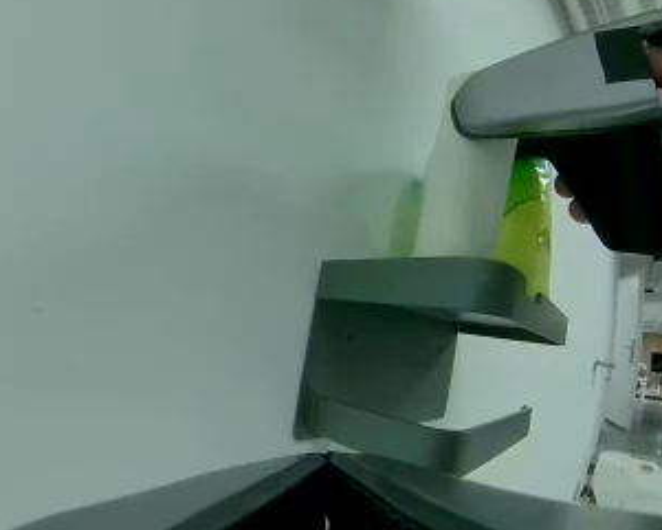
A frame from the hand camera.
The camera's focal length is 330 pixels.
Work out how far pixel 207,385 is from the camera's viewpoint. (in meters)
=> roughly 0.133 meters
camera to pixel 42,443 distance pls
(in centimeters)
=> roughly 8.8 centimeters
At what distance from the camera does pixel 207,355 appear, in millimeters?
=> roughly 134 millimeters
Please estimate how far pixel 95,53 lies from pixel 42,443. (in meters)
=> roughly 0.151 meters
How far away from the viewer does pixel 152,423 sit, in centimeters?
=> roughly 11.6 centimeters
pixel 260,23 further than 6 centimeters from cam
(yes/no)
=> yes
